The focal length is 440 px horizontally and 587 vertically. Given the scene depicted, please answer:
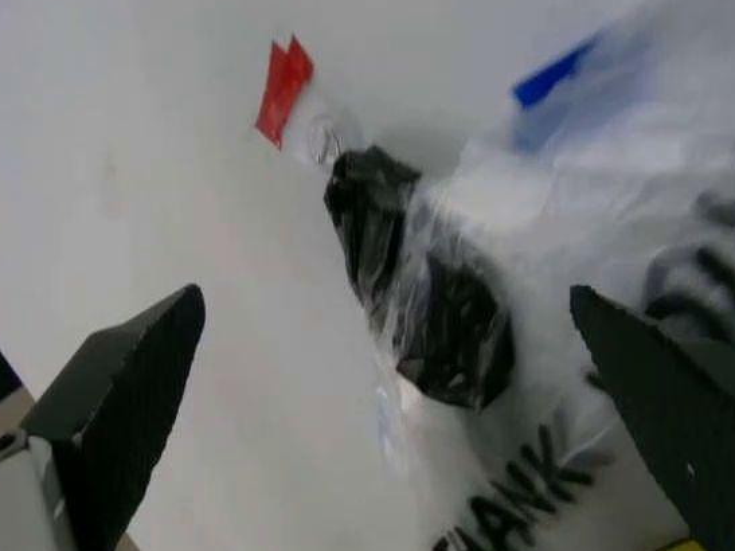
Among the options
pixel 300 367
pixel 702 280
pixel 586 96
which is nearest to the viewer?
pixel 702 280

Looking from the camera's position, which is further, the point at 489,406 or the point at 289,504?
the point at 289,504

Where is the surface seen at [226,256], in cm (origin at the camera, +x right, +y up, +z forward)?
(-12.5, 1.3, 37.7)

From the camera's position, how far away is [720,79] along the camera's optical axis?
18.3 cm

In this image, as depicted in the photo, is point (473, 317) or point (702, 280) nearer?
point (702, 280)

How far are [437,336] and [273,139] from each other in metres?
0.160

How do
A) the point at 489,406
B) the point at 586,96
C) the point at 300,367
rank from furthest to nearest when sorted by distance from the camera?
the point at 300,367
the point at 489,406
the point at 586,96

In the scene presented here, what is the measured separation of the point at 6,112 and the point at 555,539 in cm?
66.6

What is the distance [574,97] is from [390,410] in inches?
7.19

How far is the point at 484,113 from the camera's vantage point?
0.233 m

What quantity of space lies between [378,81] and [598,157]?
0.125 m

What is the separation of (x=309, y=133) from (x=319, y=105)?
17 mm

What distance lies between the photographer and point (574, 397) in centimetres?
21.3

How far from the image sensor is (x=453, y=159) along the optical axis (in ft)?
0.812

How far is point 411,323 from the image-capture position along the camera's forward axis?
24.9cm

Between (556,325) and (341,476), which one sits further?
(341,476)

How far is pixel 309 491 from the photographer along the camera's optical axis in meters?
0.424

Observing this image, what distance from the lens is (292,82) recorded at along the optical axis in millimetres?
288

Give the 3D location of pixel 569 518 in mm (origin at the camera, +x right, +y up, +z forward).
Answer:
(112, -102, 246)

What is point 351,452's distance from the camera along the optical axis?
1.225 ft

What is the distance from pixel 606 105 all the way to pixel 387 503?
0.921ft

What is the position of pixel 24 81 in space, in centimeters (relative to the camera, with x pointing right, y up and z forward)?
(-38.4, 16.3, 46.1)

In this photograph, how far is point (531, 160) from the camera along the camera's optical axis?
205mm
